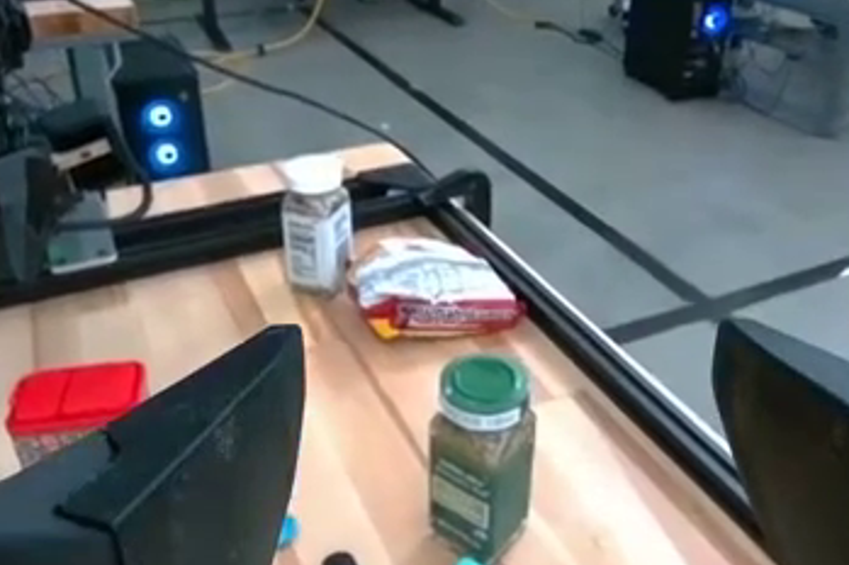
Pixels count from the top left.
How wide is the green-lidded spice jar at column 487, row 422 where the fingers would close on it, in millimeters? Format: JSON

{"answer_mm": 51}

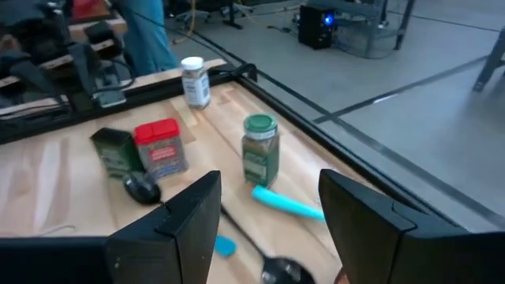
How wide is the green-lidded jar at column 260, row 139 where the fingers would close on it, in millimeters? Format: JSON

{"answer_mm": 51}

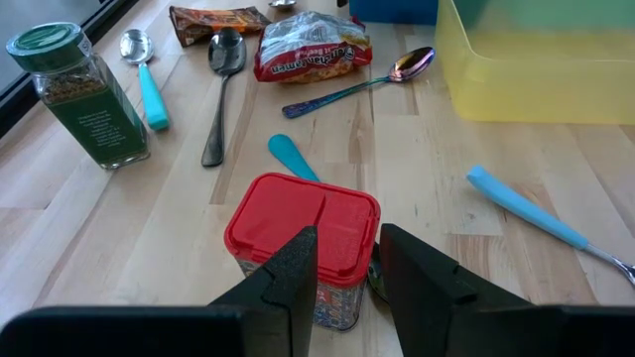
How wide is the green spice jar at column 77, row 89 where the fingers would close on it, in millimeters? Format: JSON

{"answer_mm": 48}

